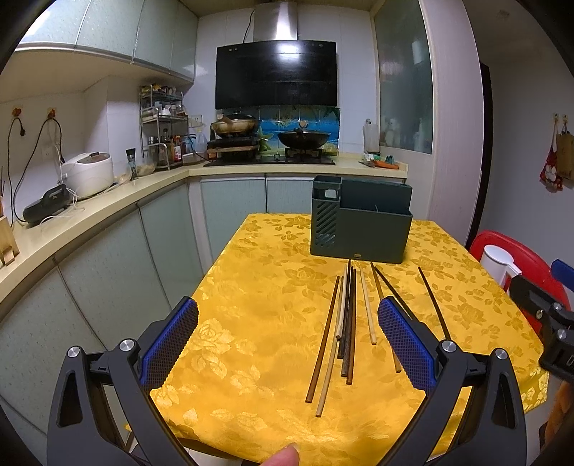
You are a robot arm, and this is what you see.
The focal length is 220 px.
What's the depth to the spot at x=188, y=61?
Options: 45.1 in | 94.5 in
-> 45.1 in
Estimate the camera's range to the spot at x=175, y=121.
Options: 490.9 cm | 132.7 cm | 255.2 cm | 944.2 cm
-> 132.7 cm
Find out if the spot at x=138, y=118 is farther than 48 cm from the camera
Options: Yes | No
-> Yes
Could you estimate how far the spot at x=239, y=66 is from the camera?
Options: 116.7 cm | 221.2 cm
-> 116.7 cm
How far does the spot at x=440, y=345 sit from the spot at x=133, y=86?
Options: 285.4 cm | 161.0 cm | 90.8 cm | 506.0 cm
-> 161.0 cm
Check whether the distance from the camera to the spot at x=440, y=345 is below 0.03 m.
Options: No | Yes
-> No
